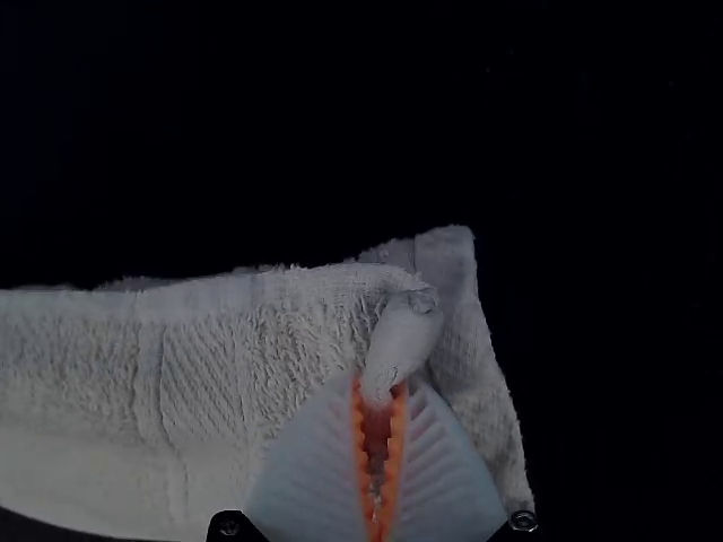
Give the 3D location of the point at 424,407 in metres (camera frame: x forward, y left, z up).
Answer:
(0.122, -0.011, -0.025)

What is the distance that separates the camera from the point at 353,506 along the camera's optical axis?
0.105 meters

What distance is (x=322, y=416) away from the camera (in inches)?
4.76

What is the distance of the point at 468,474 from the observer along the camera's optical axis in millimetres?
109

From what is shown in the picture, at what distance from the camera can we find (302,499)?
106 mm

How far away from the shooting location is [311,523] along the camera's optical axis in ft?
0.334

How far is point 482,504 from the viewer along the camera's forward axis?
0.104 meters

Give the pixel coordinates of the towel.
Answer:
(227,374)

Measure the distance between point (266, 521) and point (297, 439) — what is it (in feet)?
0.062

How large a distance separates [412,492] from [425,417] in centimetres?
1.7

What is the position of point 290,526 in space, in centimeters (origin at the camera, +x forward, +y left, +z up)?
(10.2, 1.4, -4.3)

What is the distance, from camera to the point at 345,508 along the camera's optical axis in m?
0.105

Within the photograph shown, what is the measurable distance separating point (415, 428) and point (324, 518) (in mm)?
26

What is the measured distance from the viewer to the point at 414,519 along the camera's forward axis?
10.3cm

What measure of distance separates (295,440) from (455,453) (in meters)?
0.031
